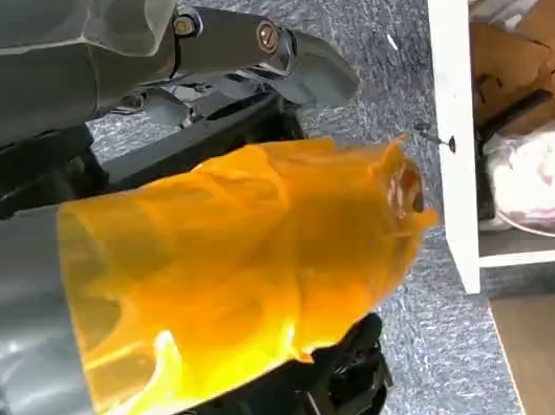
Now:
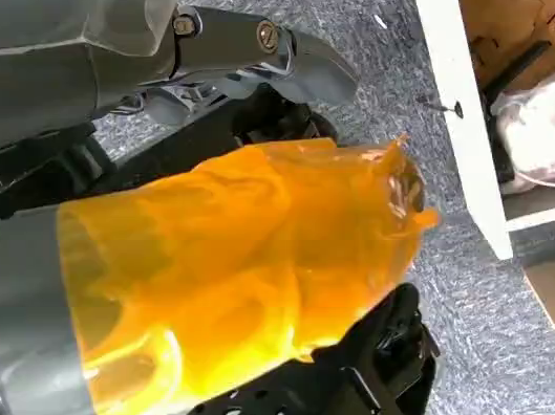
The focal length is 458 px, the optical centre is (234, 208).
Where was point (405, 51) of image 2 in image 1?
[411, 75]
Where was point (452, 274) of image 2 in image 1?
[421, 295]
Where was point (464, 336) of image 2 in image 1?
[422, 355]
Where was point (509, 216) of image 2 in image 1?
[482, 252]
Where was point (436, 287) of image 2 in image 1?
[404, 306]
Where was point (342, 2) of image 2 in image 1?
[358, 16]
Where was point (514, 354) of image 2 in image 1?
[466, 378]
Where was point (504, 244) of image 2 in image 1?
[473, 277]
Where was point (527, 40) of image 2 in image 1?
[529, 85]
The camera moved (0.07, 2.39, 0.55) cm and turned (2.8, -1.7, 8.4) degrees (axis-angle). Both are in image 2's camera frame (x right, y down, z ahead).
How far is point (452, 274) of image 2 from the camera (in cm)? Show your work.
In image 1: (421, 295)
Lens distortion: small
Corrected for the turn = (421, 295) rotated by (-2.8, 1.7, -8.4) degrees = (451, 290)
Parallax in y = 290 - 274 = 16 px
Pixels from centre = 290 - 208 = 82 px
Depth = (focal length * move down - pixels from centre * move ahead) / parallax = (458 * 2.39 - 82 * 0.55) / 16 = (1094.62 - 45.1) / 16 = 1049.52 / 16 = 65.6 cm
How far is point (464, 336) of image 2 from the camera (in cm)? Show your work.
In image 1: (422, 355)
Lens distortion: small
Corrected for the turn = (422, 355) rotated by (-2.8, 1.7, -8.4) degrees = (463, 351)
Parallax in y = 351 - 336 = 15 px
Pixels from centre = 351 - 208 = 143 px
Depth = (focal length * move down - pixels from centre * move ahead) / parallax = (458 * 2.39 - 143 * 0.55) / 15 = (1094.62 - 78.65) / 15 = 1015.97 / 15 = 67.7 cm
